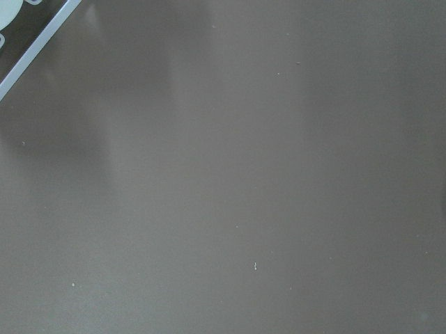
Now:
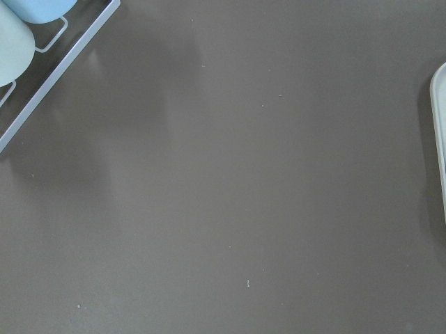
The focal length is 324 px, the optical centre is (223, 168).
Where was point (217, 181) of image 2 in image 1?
[225, 156]
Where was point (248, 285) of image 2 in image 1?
[255, 268]
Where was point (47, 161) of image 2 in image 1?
[39, 128]
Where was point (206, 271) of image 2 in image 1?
[210, 252]
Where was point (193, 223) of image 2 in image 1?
[198, 200]
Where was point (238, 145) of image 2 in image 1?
[250, 116]
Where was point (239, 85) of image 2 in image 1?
[253, 50]
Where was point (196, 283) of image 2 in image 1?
[200, 264]
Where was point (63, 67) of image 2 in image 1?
[57, 23]
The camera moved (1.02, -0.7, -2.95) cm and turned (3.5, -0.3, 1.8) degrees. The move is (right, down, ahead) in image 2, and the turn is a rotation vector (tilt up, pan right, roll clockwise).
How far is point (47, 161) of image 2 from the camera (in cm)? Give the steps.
In image 1: (39, 128)
Lens distortion: small
Without the rotation = (39, 128) rotated by (-3.5, 0.3, -1.8) degrees = (41, 154)
Parallax in y = 154 − 161 = -7 px, too small to triangulate
Estimated depth ≈ 36.0 cm
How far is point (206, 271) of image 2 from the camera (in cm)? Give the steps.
In image 1: (210, 252)
Lens distortion: small
Without the rotation = (210, 252) rotated by (-3.5, 0.3, -1.8) degrees = (214, 274)
Parallax in x = 214 − 206 = 8 px, too small to triangulate
Estimated depth ≈ 35.5 cm
